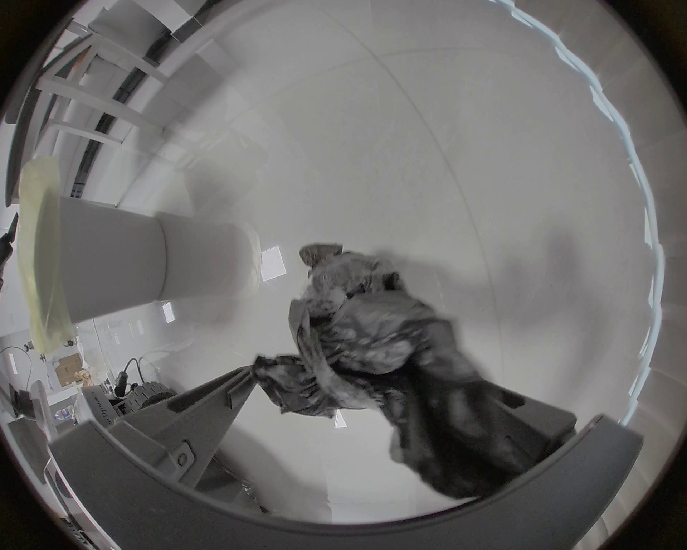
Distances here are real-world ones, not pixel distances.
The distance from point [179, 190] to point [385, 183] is 35.7cm.
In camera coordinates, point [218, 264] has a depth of 23.9cm.
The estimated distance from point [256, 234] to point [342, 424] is 28.6cm.
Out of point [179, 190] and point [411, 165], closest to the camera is point [411, 165].
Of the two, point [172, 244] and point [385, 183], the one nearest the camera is point [385, 183].
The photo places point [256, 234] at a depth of 22.3cm.
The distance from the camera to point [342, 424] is 21.9cm.
